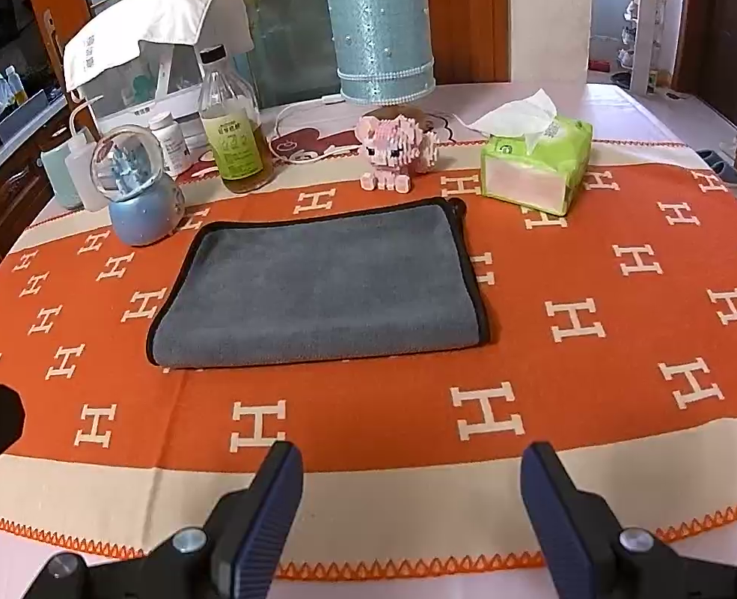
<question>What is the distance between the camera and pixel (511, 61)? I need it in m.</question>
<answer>0.75 m</answer>
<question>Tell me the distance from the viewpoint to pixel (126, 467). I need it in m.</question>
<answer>0.33 m</answer>
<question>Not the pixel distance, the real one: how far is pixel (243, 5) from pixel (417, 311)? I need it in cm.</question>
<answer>69 cm</answer>
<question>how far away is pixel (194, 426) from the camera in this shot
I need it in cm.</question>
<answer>35 cm</answer>
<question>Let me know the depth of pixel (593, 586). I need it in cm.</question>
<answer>6 cm</answer>
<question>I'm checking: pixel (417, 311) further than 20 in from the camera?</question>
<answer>no</answer>
